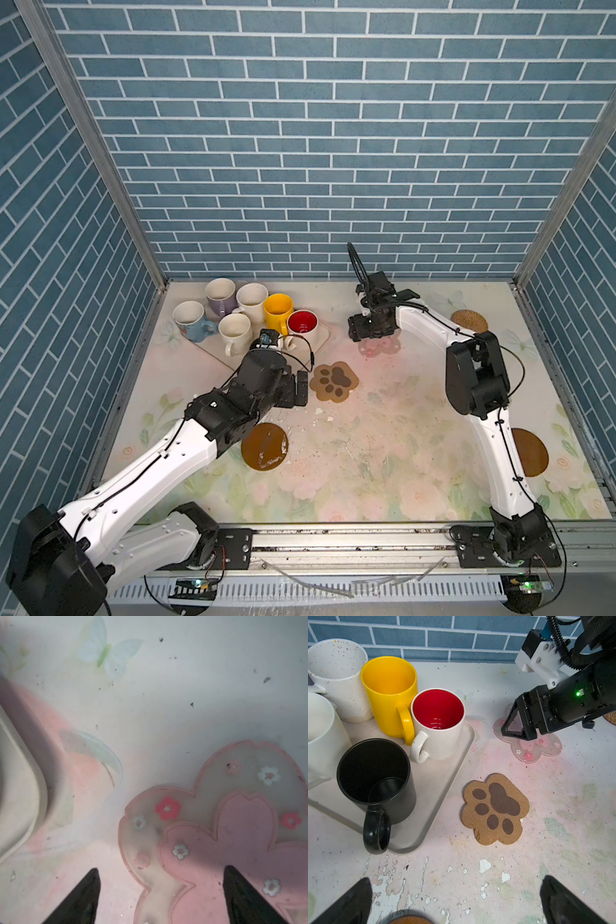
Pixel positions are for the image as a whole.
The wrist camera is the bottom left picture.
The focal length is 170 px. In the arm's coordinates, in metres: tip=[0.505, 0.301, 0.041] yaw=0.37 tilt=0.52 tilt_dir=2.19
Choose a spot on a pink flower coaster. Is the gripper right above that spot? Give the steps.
Pink flower coaster: pixel (242, 829)
Spot straight below the gripper: (163, 856)
Offset right in the picture ≈ 0.051 m
Offset up in the picture ≈ 0.019 m
Picture right, in the arm's axes = (cos(yaw), sin(yaw)) = (cos(0.37), sin(0.37)) = (0.932, 0.362)
Picture up, in the arm's axes = (-sin(yaw), cos(yaw)) = (-0.362, 0.932)
Move = offset right · picture right + offset up · picture up = 0.051 · (0.932, 0.362) + 0.019 · (-0.362, 0.932) = (0.041, 0.036) m
Goal = tip + move = (0.505, 0.301) + (0.041, 0.036) = (0.546, 0.337) m
Length of the move = √(0.041² + 0.036²) = 0.055 m
Lined up (within 0.02 m)? 0.055 ≥ 0.02, so no
